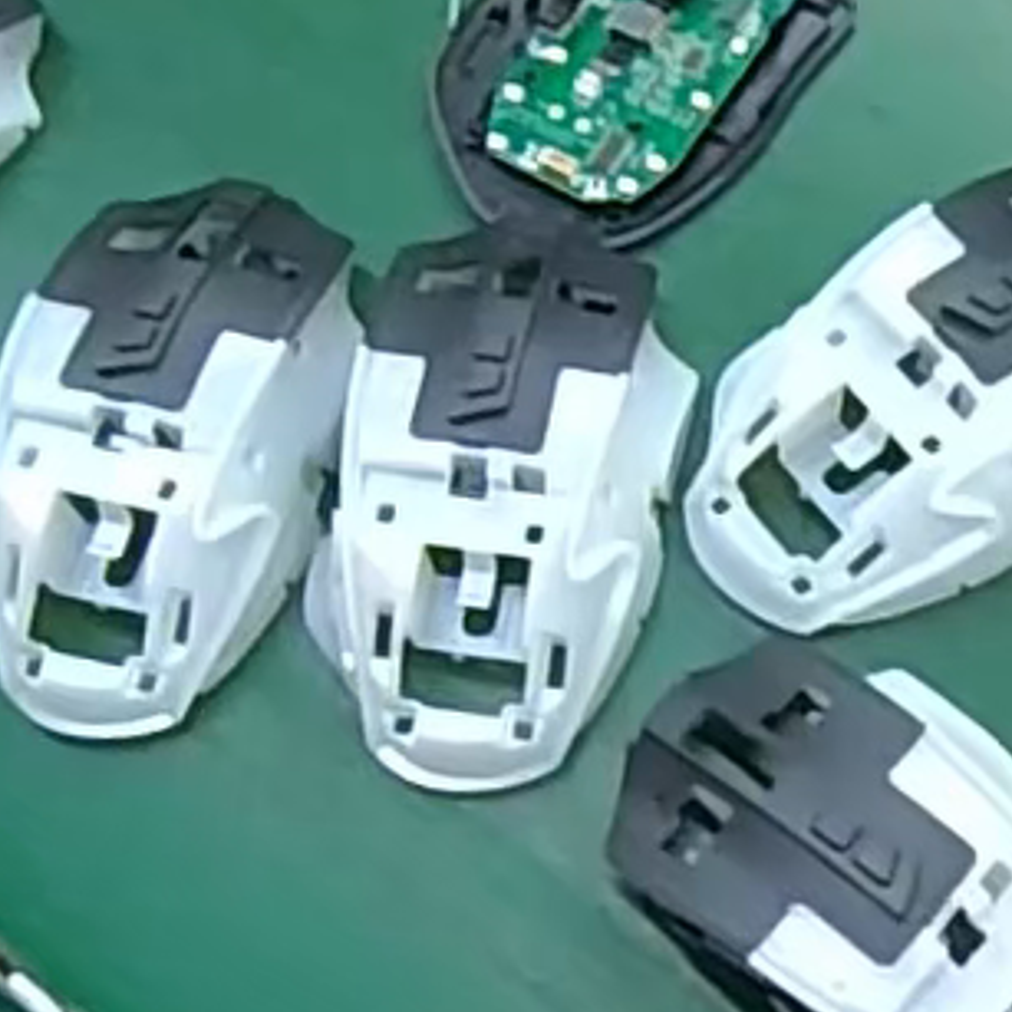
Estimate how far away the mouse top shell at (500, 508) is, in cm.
36.4
